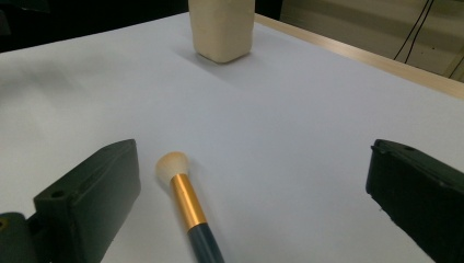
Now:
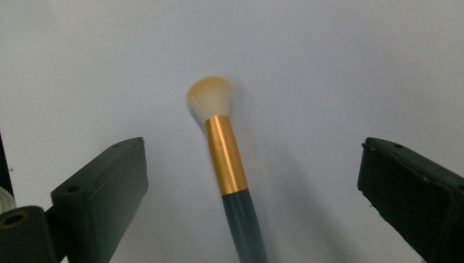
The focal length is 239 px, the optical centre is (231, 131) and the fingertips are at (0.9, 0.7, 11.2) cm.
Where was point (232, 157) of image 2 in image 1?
[193, 200]
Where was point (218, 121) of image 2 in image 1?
[180, 177]
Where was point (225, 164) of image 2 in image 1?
[187, 206]
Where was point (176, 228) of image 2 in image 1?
out of view
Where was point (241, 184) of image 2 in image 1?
[202, 219]
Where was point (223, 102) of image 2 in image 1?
[183, 165]
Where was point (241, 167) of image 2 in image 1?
[200, 207]
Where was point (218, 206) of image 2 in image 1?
[183, 247]
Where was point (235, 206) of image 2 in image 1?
[198, 237]
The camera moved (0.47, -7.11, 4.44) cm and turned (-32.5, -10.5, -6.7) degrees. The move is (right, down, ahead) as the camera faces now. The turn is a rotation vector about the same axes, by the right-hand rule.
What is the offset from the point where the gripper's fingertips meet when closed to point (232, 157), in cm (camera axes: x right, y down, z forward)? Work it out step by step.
In image 1: (193, 200)
Lens distortion: small
With the camera's turn undone = (193, 200) rotated by (32.5, 10.5, 6.7) degrees = (239, 58)
Disparity in y = 58 - 157 = -99 px
Pixels from centre = 58 - 131 = -73 px
Depth = (focal length * move down - pixels from centre * move ahead) / disparity = (239 * (-7.11) - (-73) * 4.44) / (-99) = (-1699.29 - (-324.12)) / (-99) = -1375.17 / (-99) = 13.9 cm
Right of the camera = (x - centre x) * depth / focal length = (232 - 231) * 13.9 / 239 = 0.1 cm
Down from the camera = (y - centre y) * depth / focal length = (157 - 131) * 13.9 / 239 = 1.5 cm
From the fingertips = (right, down, depth) - fingertips = (0.1, 1.5, 13.9) - (0.9, 0.7, 11.2) = (-0.8, 0.8, 2.7) cm
Between the fingers? no
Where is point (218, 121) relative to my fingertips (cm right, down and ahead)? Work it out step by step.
In image 1: (180, 177)
Lens distortion: small
With the camera's turn undone = (180, 177) rotated by (32.5, 10.5, 6.7) degrees = (227, 33)
Disparity in y = 33 - 121 = -88 px
Pixels from centre = 33 - 131 = -98 px
Depth = (focal length * move down - pixels from centre * move ahead) / disparity = (239 * (-7.11) - (-98) * 4.44) / (-88) = (-1699.29 - (-435.12)) / (-88) = -1264.17 / (-88) = 14.4 cm
Right of the camera = (x - centre x) * depth / focal length = (218 - 231) * 14.4 / 239 = -0.8 cm
Down from the camera = (y - centre y) * depth / focal length = (121 - 131) * 14.4 / 239 = -0.6 cm
From the fingertips = (right, down, depth) - fingertips = (-0.8, -0.6, 14.4) - (0.9, 0.7, 11.2) = (-1.7, -1.3, 3.2) cm
Between the fingers? no
